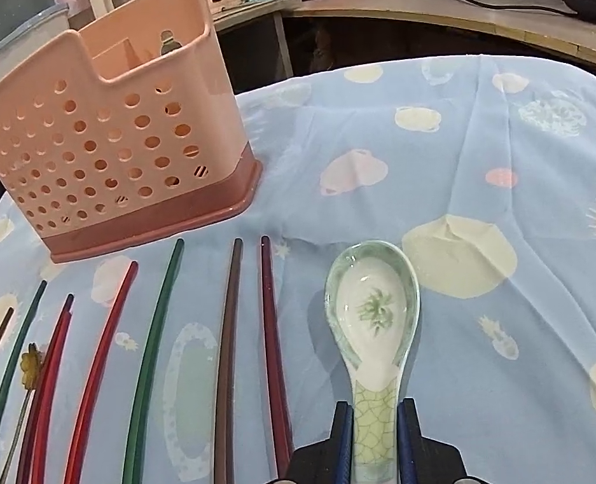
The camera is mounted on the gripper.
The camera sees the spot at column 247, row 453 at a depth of 0.129m.
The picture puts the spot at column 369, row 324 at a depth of 0.151m.
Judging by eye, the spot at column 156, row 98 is 0.192m from the camera.
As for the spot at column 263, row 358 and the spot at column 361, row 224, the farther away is the spot at column 361, row 224.
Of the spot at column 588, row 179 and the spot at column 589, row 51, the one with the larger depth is the spot at column 589, row 51.
